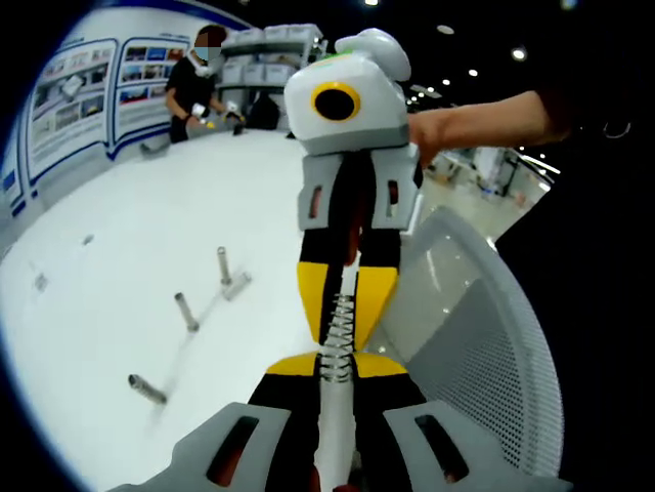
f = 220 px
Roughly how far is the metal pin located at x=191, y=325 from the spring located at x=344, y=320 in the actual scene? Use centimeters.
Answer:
Roughly 19.4 cm
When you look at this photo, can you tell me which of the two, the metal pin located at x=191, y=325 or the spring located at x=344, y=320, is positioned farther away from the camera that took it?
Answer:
The metal pin
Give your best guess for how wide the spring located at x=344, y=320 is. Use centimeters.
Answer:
Roughly 1.5 cm
